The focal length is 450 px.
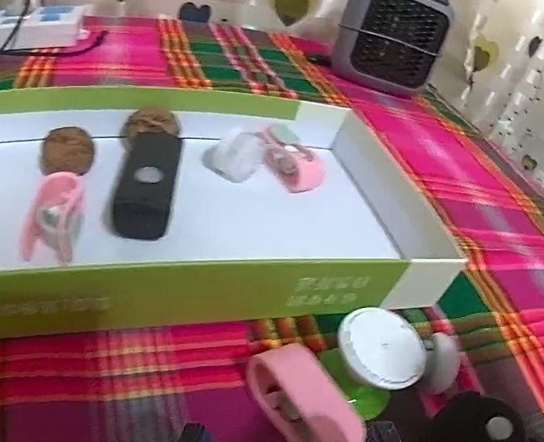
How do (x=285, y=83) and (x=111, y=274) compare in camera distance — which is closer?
(x=111, y=274)

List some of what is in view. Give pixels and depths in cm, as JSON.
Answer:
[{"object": "green-and-white box", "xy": [172, 291], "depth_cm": 15.4}, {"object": "black rectangular gadget", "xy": [142, 185], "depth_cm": 19.7}, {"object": "pink clip", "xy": [306, 408], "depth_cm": 13.2}]

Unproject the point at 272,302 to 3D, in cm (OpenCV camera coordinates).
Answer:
(0.0, 3.2, 17.5)

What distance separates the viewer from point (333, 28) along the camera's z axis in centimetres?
59.5

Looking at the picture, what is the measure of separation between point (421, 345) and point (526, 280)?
0.165 meters

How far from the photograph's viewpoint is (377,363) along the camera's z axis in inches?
5.62

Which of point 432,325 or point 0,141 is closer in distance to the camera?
point 432,325

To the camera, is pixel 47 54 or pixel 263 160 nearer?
pixel 263 160

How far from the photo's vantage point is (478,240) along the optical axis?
28.6 centimetres

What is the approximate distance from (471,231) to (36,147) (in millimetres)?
287

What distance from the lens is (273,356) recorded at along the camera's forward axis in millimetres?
147

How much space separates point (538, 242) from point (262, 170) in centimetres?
23.3

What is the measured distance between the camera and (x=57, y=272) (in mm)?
131

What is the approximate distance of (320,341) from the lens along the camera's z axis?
18.3 centimetres

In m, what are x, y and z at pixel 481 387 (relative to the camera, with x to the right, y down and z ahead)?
(0.101, 0.076, 0.187)

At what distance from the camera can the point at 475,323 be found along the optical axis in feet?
0.721

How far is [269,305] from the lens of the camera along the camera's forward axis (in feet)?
0.581

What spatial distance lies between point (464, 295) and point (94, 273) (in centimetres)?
19.5
